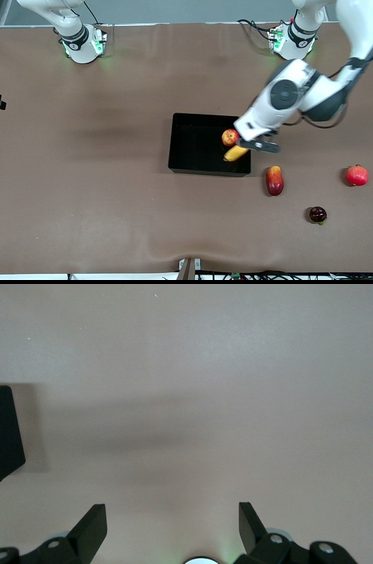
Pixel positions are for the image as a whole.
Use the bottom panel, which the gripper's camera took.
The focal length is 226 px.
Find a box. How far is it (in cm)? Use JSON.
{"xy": [9, 430], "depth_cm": 57.4}
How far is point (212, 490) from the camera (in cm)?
64.1
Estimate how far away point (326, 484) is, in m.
0.617
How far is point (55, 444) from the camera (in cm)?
63.4
